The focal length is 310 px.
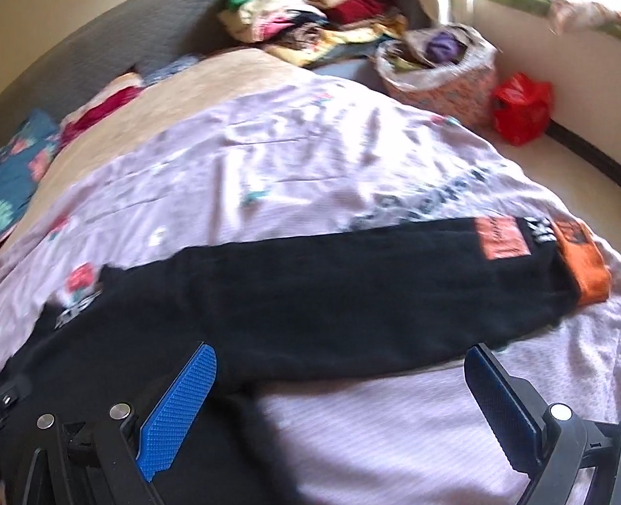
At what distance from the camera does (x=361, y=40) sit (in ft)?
4.163

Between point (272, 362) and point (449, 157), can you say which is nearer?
point (272, 362)

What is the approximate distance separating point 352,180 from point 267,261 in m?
0.133

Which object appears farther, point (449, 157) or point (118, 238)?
point (118, 238)

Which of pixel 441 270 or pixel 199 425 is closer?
pixel 199 425

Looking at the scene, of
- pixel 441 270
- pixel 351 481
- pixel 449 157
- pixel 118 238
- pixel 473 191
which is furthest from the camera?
pixel 118 238

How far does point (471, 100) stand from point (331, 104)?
969 mm

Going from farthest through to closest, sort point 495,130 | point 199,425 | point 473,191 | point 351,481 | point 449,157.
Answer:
point 495,130
point 449,157
point 473,191
point 199,425
point 351,481

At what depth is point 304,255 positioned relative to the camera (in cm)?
27.6

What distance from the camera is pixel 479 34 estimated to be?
3.166 ft

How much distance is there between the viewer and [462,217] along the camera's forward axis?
26.2 cm

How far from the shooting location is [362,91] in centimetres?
53.2

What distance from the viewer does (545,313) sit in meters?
0.182

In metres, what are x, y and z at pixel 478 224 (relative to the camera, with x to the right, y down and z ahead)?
(0.152, -0.027, 0.251)

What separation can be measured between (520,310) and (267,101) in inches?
22.15

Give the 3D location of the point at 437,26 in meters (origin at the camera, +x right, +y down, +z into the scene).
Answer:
(0.595, -1.132, 1.122)

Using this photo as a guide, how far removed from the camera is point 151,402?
0.073 metres

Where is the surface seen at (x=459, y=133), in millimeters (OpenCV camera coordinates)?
(195, -162, 355)

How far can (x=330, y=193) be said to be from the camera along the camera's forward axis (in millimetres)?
323

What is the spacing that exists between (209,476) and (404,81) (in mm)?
1379

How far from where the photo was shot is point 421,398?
176mm

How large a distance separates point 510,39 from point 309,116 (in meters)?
1.320
